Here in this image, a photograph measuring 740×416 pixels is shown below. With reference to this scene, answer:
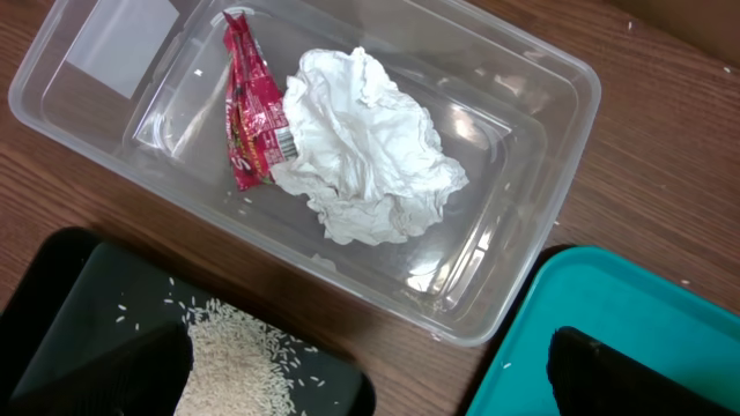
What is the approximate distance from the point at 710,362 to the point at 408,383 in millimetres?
253

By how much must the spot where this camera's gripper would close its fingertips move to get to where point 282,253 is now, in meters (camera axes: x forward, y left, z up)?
(0.147, 0.055, 0.005)

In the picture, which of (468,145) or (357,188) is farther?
(468,145)

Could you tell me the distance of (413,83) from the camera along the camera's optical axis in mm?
329

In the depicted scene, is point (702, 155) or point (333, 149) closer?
point (333, 149)

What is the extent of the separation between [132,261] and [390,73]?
271 mm

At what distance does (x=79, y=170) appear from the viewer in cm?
32.1

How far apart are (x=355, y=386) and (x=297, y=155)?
0.635 ft

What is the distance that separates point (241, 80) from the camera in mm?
300

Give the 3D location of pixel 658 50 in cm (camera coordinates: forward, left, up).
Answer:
(34.2, -26.5, 14.6)

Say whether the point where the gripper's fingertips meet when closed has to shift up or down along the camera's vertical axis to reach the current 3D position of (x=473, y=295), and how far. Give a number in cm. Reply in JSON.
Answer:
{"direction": "down", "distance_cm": 3.8}

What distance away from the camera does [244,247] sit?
316 mm

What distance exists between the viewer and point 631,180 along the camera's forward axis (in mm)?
330

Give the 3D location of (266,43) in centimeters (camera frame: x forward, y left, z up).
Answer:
(33.1, 9.2, 14.7)

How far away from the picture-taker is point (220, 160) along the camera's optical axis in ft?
1.050

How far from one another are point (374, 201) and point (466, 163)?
9.5cm

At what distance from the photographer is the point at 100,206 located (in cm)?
31.8

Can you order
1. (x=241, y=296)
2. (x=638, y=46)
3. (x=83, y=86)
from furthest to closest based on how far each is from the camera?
1. (x=638, y=46)
2. (x=241, y=296)
3. (x=83, y=86)

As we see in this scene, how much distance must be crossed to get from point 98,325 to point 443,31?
35.5 centimetres

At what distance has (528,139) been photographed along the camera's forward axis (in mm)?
324

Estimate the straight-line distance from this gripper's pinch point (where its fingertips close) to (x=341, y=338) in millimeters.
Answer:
229

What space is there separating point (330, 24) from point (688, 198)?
352mm

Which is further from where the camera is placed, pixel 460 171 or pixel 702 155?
pixel 702 155

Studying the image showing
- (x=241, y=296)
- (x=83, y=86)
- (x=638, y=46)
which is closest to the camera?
(x=83, y=86)

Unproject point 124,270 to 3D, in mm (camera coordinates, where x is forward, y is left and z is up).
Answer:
(310, 205, -52)

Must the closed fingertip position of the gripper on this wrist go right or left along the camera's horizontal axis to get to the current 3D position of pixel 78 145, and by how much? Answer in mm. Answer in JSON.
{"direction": "left", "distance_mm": 172}

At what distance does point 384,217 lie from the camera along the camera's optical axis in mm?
302
